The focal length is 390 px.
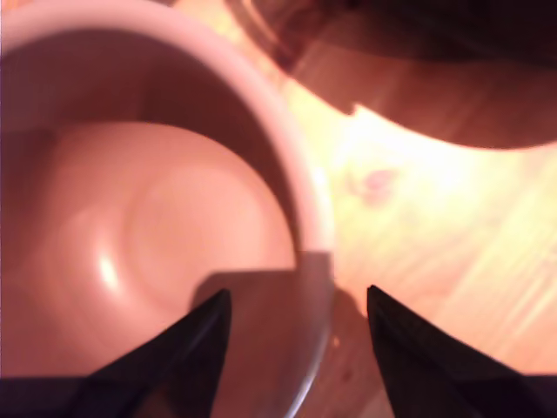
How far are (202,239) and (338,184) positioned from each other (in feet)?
0.284

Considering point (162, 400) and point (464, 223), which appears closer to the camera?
point (162, 400)

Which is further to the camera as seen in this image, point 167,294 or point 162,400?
point 167,294

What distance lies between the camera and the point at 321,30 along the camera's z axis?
9.28 inches

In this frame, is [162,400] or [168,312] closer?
[162,400]

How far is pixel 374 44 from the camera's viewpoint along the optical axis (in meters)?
0.230

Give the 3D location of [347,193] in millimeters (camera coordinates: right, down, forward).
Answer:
(39, -8, 233)

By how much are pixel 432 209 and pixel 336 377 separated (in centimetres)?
11.2

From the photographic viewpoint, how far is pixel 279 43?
0.240 metres

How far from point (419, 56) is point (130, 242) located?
0.653 feet

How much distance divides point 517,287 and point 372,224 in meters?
0.083

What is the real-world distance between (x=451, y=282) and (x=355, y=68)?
5.30 inches

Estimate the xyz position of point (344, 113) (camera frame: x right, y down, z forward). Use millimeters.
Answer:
(37, -56, 233)

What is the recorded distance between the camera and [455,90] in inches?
8.75

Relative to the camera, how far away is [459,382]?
0.075 m

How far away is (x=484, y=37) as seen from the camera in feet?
0.709

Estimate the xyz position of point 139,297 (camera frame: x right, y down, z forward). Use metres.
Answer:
(-0.082, 0.052, 0.230)

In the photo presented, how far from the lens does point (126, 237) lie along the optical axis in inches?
9.14

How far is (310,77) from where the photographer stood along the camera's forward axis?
0.778ft

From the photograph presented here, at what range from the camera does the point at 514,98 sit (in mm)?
217

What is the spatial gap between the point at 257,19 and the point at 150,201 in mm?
128
